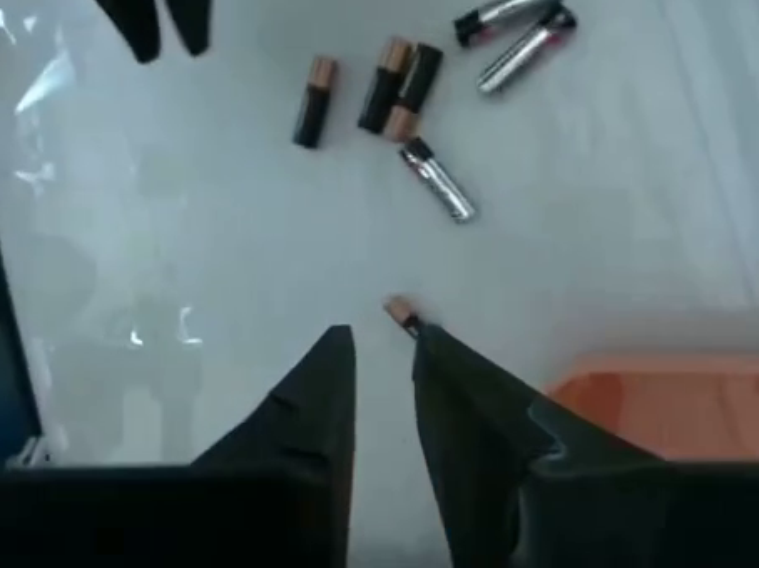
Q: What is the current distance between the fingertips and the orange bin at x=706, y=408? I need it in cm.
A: about 21.0 cm
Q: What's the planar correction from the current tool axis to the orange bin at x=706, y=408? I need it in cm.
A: 15.6 cm to the right and 8.8 cm down
